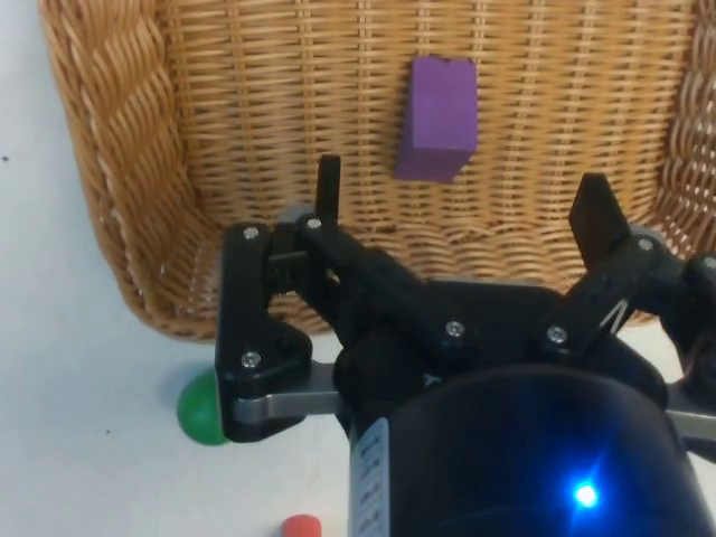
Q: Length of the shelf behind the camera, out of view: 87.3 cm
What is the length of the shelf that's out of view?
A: 87.3 cm
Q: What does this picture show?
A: A black robot gripper with a glowing blue light is positioned by a wicker basket holding a purple block, with a green object and a red object outside the basket.
Q: I need to know which of the surface at (339, 47) and the green ball located at (198, 411) is farther from the camera.
A: The green ball located at (198, 411).
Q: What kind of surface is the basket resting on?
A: It is resting on a plain white surface.
